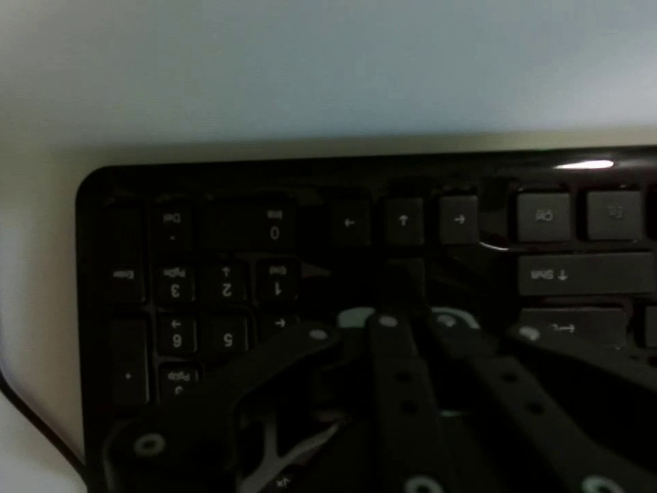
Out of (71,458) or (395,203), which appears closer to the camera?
(395,203)

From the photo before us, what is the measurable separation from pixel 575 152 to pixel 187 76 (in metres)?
0.145

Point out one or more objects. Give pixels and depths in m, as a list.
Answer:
- keyboard (588, 274): 0.183 m

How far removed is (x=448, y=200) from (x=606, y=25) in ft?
0.285

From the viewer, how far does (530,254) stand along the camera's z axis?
183 millimetres

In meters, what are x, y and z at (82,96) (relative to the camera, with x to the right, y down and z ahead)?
(-0.096, -0.059, 0.191)

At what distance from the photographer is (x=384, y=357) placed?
0.350ft

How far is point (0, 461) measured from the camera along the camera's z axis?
8.27 inches

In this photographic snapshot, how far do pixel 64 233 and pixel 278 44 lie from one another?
113 millimetres

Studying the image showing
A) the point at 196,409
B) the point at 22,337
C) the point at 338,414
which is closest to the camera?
the point at 196,409

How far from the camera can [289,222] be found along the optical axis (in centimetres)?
18.1

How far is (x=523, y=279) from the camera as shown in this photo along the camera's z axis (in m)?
0.182

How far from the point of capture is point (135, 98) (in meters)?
0.191

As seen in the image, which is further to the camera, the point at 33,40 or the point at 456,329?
the point at 33,40

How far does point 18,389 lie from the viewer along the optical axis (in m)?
0.206

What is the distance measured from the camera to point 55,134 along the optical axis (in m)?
0.192

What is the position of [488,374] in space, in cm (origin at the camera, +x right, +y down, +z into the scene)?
(3.1, 2.5, 10.0)

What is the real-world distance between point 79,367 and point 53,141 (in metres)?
0.094
